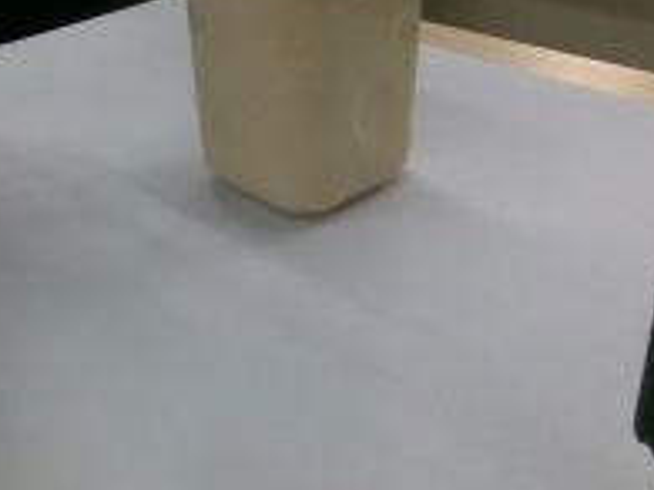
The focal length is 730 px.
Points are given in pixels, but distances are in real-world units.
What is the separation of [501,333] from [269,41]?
141 millimetres

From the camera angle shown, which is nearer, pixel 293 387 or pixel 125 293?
pixel 293 387

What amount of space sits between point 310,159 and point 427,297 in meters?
0.077

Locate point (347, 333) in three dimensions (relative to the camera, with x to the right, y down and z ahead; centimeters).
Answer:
(0.6, 3.3, 27.1)

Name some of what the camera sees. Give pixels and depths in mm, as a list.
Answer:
- cream square cup (306, 68): 290 mm

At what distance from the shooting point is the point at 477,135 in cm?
40.4

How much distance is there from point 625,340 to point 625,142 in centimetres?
16.0

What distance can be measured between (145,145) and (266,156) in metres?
0.112

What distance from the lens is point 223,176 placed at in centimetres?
35.2

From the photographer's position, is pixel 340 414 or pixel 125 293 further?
pixel 125 293

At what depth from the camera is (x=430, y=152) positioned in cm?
39.0

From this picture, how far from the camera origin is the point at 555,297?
28.9 cm

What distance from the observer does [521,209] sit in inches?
13.43

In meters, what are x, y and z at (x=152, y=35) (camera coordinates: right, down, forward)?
(-0.139, -0.167, 0.566)

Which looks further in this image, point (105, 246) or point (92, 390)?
point (105, 246)

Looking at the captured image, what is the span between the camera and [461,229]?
12.96 inches

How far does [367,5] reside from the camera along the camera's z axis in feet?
0.959

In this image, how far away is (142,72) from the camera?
1.630 ft
